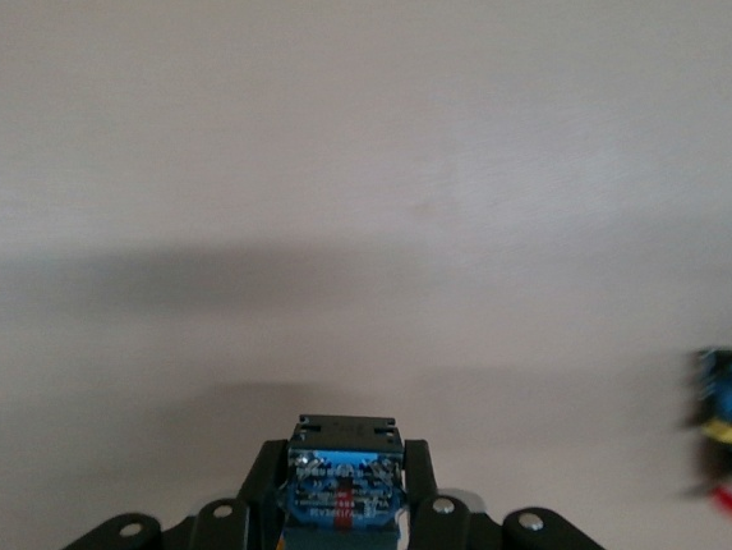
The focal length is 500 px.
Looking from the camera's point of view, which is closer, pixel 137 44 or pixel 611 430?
pixel 137 44

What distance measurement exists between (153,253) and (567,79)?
0.202 m

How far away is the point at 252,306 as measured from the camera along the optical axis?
22.7cm

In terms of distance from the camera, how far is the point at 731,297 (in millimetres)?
232

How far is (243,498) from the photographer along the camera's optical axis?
0.403ft

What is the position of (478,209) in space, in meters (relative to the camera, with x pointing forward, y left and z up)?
(0.226, -0.051, 0.030)

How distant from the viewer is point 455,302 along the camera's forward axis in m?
0.229

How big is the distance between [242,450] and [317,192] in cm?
12.6

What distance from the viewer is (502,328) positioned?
231 mm

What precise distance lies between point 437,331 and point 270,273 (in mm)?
82

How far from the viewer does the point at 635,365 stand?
23.4cm

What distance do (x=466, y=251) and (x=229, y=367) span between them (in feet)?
0.401

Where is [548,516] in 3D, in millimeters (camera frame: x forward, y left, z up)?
(106, -40, -53)

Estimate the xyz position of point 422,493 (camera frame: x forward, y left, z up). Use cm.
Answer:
(12.3, -1.4, -5.5)

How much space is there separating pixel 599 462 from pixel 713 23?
21.1 cm

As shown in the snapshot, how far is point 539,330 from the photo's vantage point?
9.10 inches

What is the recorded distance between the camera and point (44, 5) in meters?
0.214

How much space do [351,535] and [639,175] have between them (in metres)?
0.198

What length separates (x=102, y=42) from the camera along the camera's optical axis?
216mm
